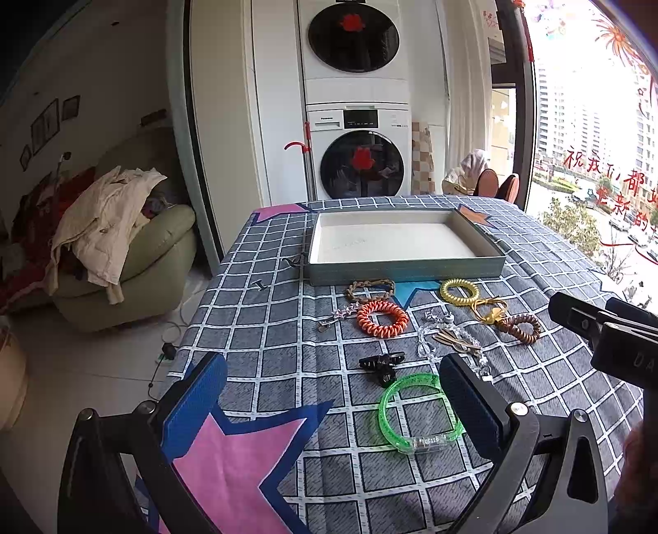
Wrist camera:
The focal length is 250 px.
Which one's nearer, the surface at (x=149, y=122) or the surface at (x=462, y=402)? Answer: the surface at (x=462, y=402)
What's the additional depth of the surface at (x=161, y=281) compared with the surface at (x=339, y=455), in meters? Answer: 0.741 m
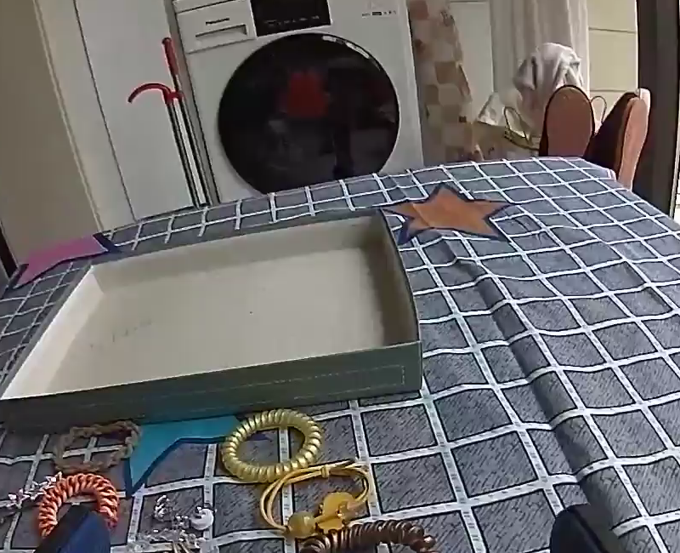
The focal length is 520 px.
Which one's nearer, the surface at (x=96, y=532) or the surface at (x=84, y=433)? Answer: the surface at (x=96, y=532)
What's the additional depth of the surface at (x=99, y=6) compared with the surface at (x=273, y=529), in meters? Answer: 0.947 m
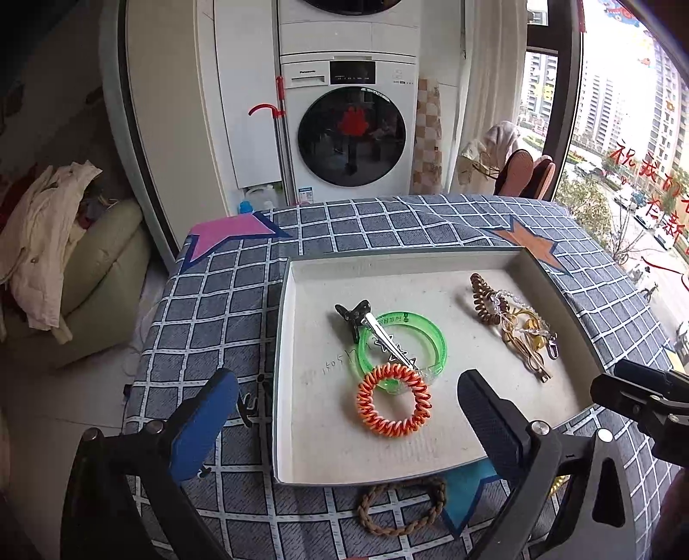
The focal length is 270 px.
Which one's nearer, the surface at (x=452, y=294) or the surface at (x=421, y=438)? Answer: the surface at (x=421, y=438)
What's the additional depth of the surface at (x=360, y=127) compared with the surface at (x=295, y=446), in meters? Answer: 0.831 m
